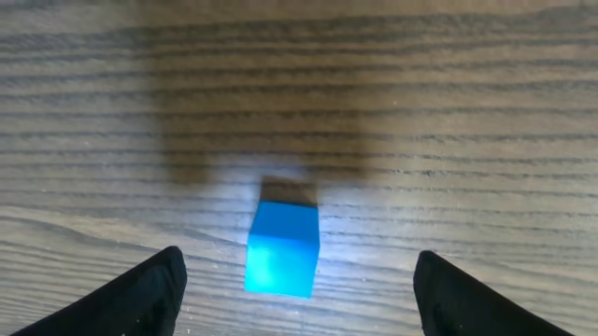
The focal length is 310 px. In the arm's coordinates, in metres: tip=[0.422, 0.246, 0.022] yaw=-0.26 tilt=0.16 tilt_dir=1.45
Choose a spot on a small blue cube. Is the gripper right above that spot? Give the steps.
Small blue cube: pixel (283, 247)
Going straight down, the gripper lands at: (299, 246)
Offset right in the picture ≈ -0.006 m
Offset up in the picture ≈ -0.001 m
Picture right, in the arm's axes = (cos(yaw), sin(yaw)) = (cos(-0.26), sin(-0.26)) = (0.966, -0.257)
Picture up, in the arm's axes = (-sin(yaw), cos(yaw)) = (0.257, 0.966)
Move = offset right × picture right + offset up × picture up = -0.006 × (0.966, -0.257) + (-0.001) × (0.257, 0.966) = (-0.006, 0.001) m
Goal = tip + move = (0.422, 0.246) + (-0.006, 0.001) = (0.416, 0.247) m
Length of the move = √((-0.006)² + 0.001²) = 0.006 m
Lined up (within 0.02 m)? 0.006 < 0.02, so yes
